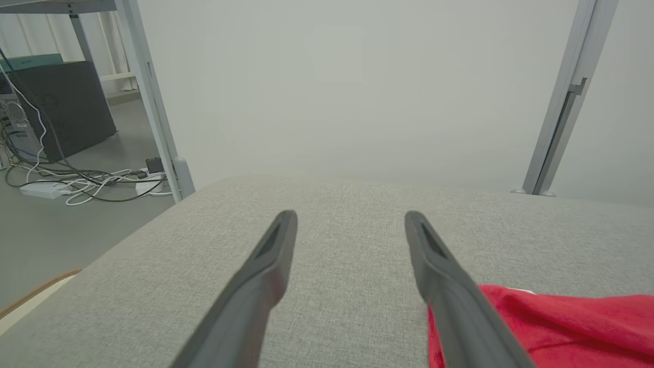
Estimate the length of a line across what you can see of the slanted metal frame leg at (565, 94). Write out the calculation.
Physical span ≈ 6.8 cm
Opposite edges: (553, 91), (583, 100)
Apparent span = sqrt((583 - 553)^2 + (100 - 91)^2) = 31 px
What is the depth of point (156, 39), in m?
0.749
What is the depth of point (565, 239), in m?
0.308
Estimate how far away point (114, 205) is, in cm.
116.8
